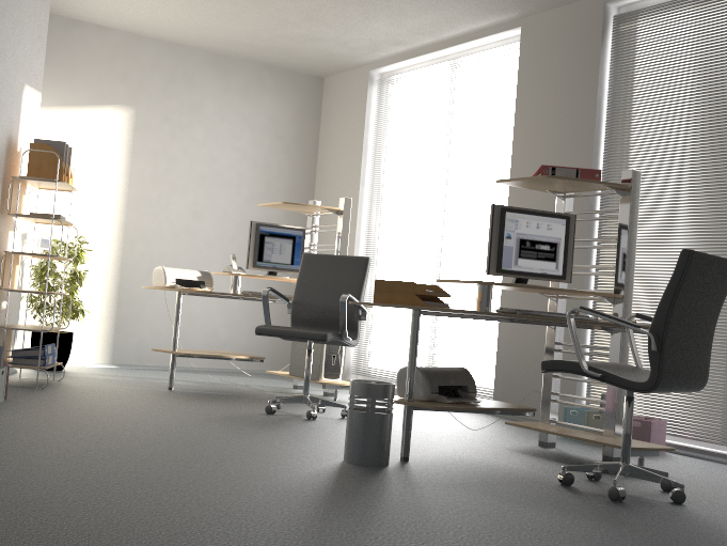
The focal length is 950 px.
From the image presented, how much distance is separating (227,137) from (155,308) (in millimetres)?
1762

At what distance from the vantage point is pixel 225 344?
894 centimetres

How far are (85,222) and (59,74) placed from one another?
1.29 meters

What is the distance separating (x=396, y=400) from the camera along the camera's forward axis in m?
4.52

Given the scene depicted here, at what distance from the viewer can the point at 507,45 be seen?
745 centimetres

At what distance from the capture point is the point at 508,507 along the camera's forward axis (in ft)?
11.8

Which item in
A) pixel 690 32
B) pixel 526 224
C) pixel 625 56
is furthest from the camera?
pixel 625 56

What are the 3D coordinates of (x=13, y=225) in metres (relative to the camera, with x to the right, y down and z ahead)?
(-2.49, -0.33, 6.61)

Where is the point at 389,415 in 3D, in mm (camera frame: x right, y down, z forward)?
(114, 640, 4287)

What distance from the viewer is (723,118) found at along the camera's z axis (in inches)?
228

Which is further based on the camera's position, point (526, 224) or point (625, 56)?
point (625, 56)

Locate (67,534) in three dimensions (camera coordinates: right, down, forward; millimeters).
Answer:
(-821, 727, 2598)

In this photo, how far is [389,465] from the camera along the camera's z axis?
170 inches

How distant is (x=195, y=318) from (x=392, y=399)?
188 inches

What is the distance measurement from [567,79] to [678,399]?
7.75 feet

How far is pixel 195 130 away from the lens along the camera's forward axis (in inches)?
344

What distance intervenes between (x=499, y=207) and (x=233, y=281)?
272 centimetres

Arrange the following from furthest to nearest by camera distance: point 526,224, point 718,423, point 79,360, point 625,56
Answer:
1. point 79,360
2. point 625,56
3. point 718,423
4. point 526,224

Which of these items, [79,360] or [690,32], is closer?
[690,32]

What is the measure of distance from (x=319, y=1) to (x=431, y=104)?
4.93ft

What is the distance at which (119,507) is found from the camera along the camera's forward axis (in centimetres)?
299

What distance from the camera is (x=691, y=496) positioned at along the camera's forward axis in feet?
14.0

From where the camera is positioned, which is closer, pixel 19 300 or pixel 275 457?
pixel 275 457
